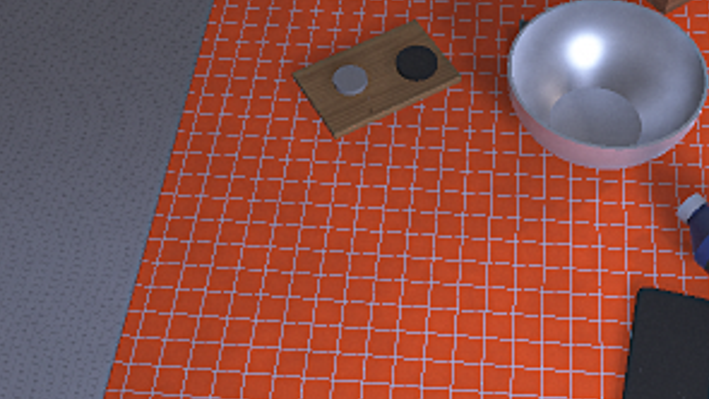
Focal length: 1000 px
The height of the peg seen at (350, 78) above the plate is 0.7 cm.
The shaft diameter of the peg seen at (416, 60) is 4.7 cm.
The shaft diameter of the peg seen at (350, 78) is 3.8 cm.
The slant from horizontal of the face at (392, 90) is 1°.
